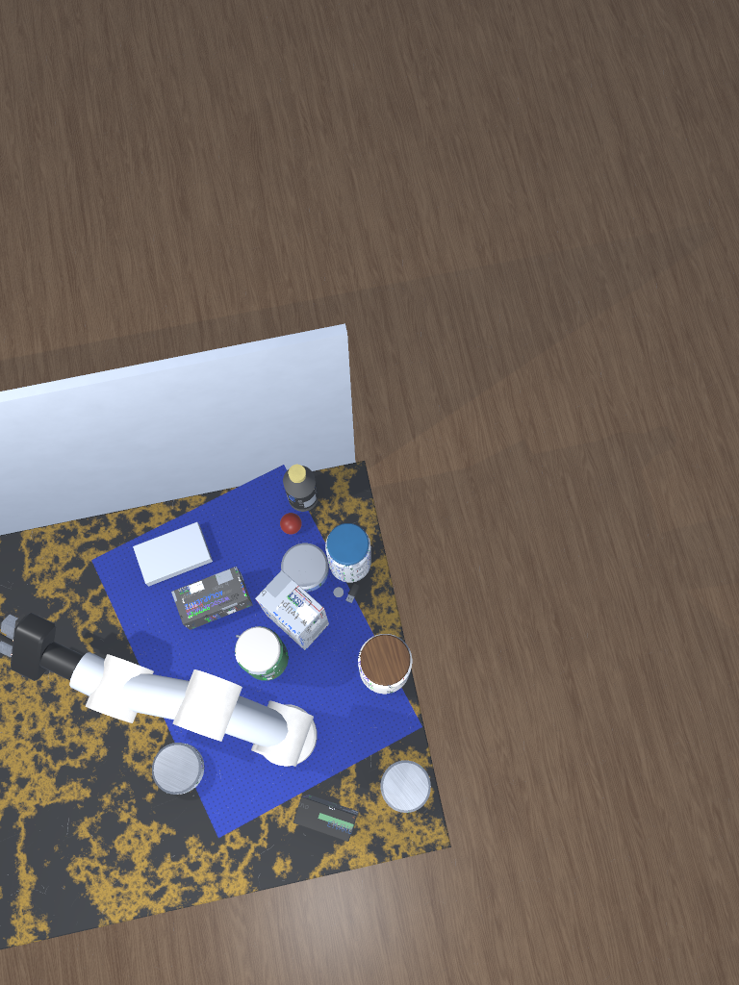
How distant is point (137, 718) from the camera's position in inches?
67.81

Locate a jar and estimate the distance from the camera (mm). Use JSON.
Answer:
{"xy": [348, 552], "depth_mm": 1645}

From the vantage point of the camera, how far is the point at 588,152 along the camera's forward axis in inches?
113.16

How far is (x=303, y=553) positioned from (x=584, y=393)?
1201 mm

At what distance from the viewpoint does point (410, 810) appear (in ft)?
5.40

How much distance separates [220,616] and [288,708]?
0.819 feet

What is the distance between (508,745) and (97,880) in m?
1.10

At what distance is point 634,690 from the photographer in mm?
2444

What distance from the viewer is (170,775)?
1661 millimetres

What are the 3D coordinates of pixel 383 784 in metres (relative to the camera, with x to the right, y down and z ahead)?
(0.024, 0.493, 1.656)

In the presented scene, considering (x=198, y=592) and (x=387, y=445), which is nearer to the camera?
(x=198, y=592)

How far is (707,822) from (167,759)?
1388 millimetres

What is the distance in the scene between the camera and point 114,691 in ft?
4.89

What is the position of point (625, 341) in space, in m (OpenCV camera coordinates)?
(0.708, -0.416, 2.706)

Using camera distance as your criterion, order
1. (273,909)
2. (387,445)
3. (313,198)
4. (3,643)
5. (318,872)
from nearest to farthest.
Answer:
(3,643), (318,872), (273,909), (387,445), (313,198)

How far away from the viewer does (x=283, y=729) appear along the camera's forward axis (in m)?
1.57

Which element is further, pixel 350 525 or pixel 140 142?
pixel 140 142

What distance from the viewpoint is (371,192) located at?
284.0 centimetres
